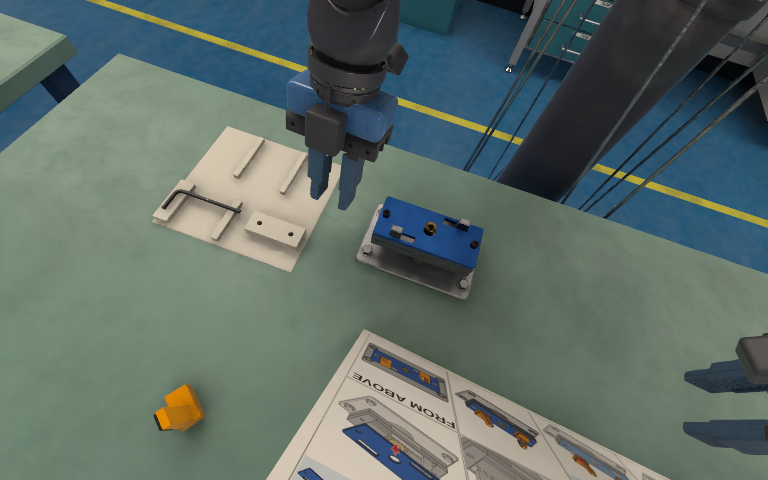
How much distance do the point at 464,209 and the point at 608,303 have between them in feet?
0.78

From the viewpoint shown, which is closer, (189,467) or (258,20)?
(189,467)

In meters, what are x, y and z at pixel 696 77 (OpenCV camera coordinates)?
(2.055, -1.069, 2.272)

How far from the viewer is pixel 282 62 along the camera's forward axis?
1881 mm

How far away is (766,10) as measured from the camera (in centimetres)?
197.3

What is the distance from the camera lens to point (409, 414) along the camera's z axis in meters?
0.27

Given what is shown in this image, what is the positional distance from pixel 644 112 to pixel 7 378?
97.8 cm

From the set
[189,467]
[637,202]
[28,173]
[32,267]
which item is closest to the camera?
[189,467]

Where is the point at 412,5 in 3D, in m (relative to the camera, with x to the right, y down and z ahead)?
(0.171, -1.405, 2.070)

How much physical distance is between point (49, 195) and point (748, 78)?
3505mm

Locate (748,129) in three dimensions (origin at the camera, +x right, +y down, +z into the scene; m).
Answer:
(2.196, -0.666, 2.081)

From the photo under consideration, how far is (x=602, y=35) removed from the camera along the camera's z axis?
1.890 ft

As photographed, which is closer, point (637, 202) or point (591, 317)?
point (591, 317)

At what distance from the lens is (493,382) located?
417mm

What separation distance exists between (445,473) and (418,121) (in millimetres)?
1757

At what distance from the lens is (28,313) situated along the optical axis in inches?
15.47

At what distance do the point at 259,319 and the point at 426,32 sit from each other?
2.27 m

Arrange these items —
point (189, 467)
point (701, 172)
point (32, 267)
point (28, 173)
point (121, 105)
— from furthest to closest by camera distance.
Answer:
point (701, 172) > point (121, 105) > point (28, 173) > point (32, 267) > point (189, 467)

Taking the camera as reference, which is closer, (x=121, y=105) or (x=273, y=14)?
(x=121, y=105)

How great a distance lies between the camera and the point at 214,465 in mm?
349

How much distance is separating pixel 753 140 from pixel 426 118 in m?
1.97

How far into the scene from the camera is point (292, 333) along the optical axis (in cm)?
41.6

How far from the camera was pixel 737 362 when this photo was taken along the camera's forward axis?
12.14 inches
